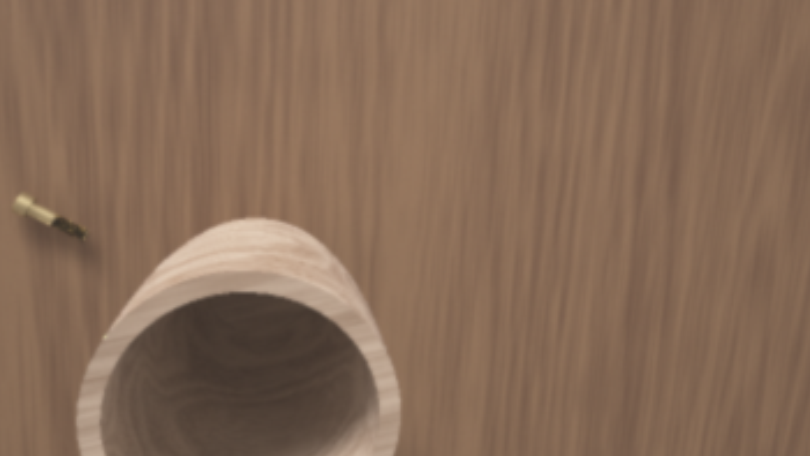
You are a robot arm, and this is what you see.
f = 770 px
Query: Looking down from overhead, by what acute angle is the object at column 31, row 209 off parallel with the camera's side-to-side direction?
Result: 31 deg
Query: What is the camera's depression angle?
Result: 74 deg
